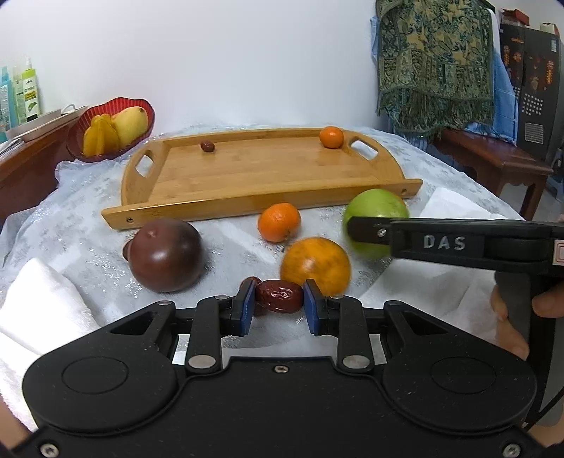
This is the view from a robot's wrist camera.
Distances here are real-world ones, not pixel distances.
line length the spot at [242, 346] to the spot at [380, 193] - 159 mm
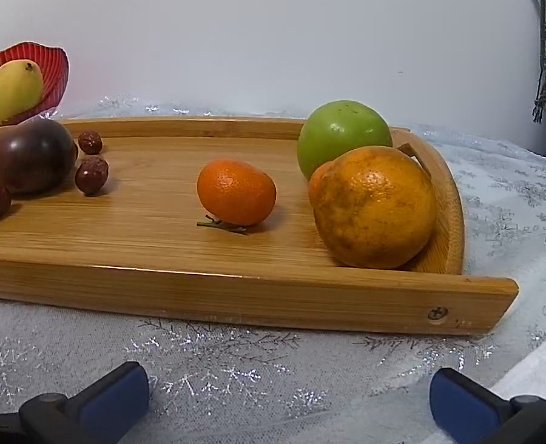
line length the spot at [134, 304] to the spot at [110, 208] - 102 mm
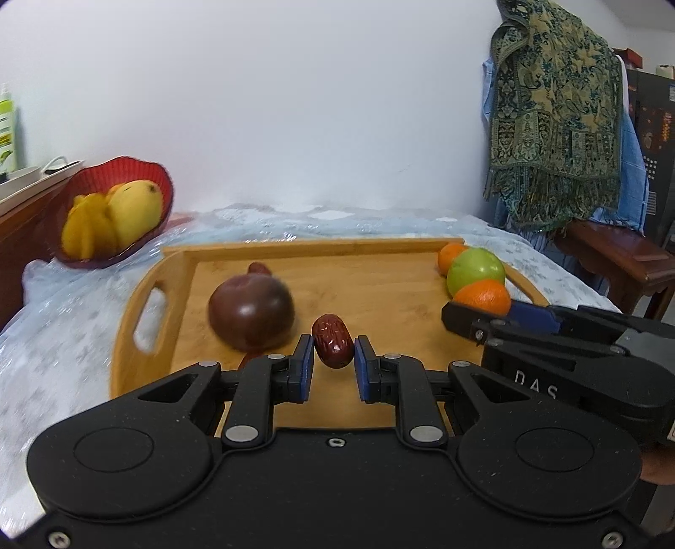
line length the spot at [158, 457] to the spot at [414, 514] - 48 mm
